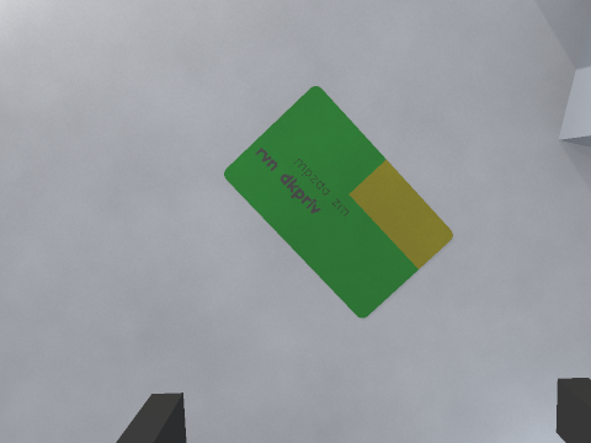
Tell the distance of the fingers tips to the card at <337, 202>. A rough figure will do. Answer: The gap is 11 centimeters.
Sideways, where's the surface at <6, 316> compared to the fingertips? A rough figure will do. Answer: For the surface at <6, 316>: 14 centimeters to the left.
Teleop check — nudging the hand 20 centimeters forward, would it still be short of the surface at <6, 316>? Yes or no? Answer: no
